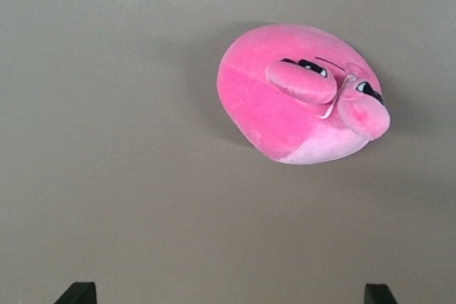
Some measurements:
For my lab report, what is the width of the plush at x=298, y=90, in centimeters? My estimate is 14.8 cm.
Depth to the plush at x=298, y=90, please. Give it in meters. About 0.382 m from the camera.
